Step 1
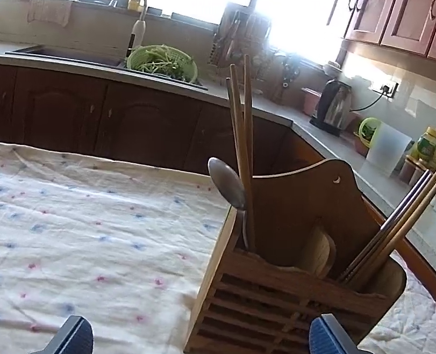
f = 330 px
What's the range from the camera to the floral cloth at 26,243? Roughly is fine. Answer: 0.3m
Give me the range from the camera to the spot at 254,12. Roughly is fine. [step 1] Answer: 1.5m
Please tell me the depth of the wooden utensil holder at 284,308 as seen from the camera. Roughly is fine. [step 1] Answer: 0.2m
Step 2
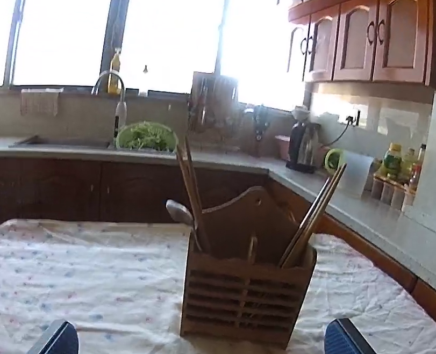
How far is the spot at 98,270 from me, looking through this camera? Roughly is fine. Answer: 0.5m
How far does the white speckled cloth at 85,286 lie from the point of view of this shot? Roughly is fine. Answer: 0.4m
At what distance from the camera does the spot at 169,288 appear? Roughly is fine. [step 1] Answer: 0.3m
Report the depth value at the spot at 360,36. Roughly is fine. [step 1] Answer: 1.4m
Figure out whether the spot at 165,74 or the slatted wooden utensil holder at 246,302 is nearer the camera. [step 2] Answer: the slatted wooden utensil holder at 246,302
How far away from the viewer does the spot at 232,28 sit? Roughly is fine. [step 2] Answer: 2.0m
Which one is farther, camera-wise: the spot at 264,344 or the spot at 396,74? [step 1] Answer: the spot at 396,74
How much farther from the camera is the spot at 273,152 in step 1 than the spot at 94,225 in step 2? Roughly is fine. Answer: 0.7m
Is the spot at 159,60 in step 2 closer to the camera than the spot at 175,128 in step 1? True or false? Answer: false
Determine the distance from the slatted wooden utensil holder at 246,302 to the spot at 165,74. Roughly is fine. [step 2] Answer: 1.8m
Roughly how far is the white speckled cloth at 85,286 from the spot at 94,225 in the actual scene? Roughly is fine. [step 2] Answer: 0.2m
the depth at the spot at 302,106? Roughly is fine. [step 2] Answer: 2.1m
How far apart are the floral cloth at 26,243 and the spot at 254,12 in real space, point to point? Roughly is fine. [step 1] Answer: 1.5m
